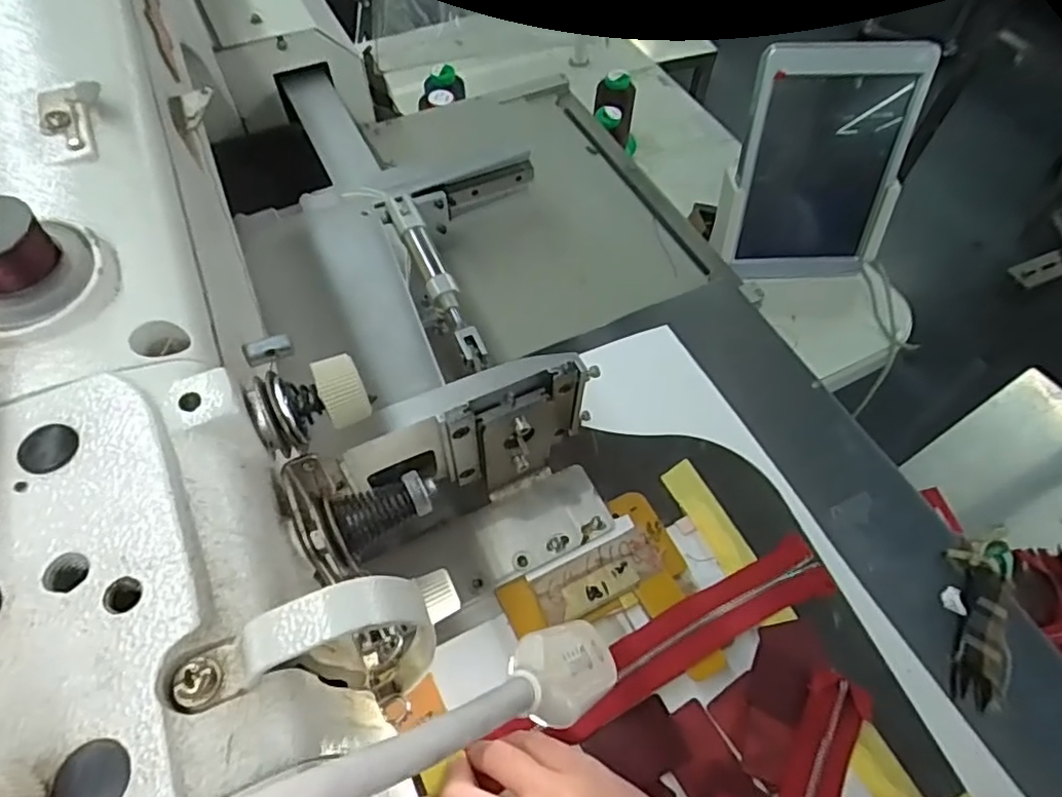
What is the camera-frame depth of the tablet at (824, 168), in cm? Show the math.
Edges: (865, 42), (799, 268)
Real span parallel to the image plane ≈ 21.8 cm
Span in pixels = √((865 − 799)² + (268 − 42)²) = 235 px
Focal length ≈ 620 px
Depth = focal length × real span ÷ span in pixels = 620 × 21.8 ÷ 235 = 57.5 cm
